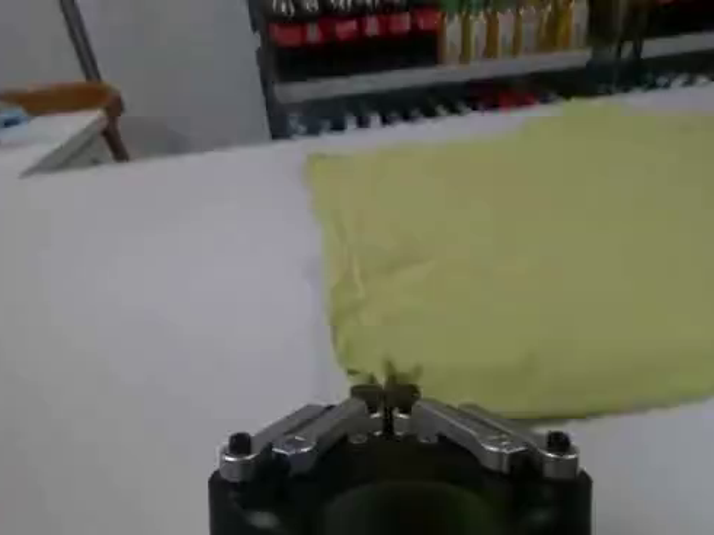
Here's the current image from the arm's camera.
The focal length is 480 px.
What's the distance from my viewpoint to the surface at x=322, y=211 in mm? Roughly is fine.
Answer: Approximately 444 mm
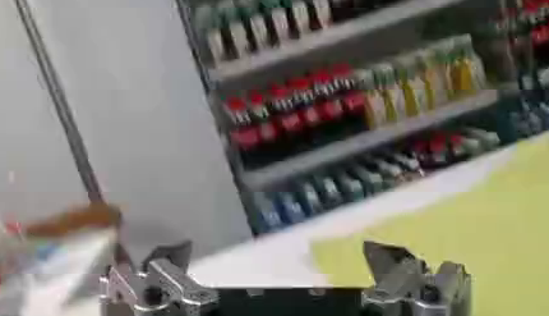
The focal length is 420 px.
What's the distance from my viewpoint to the surface at x=216, y=40 in mm? Roughly is fine.
Answer: Approximately 1313 mm
